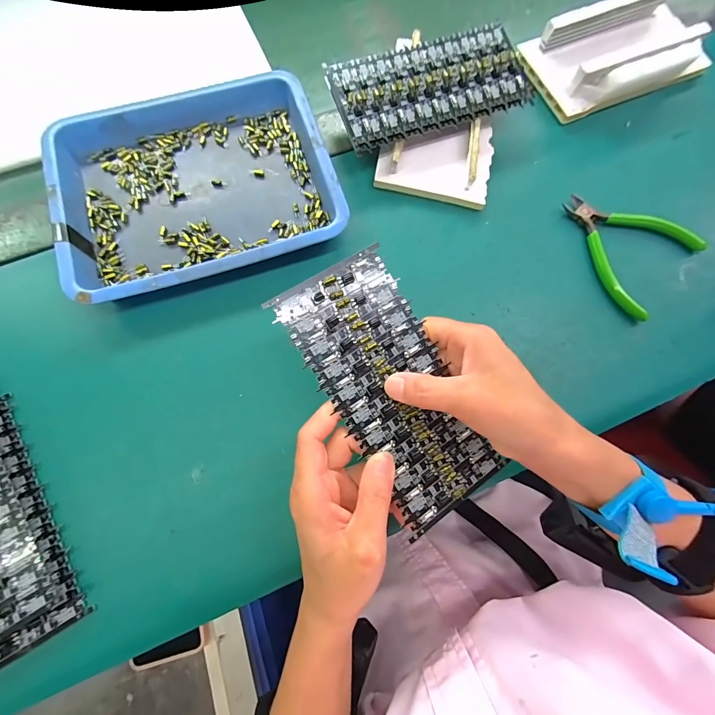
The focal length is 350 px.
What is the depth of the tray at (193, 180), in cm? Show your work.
Edge pixels: (49, 218), (329, 154)
True span: about 24.0 cm
Apparent span = sqrt((329 - 49)^2 + (218 - 154)^2) = 287 px
Distance = focal length * true span / apparent span = 350 * 24.0 / 287 = 29.3 cm
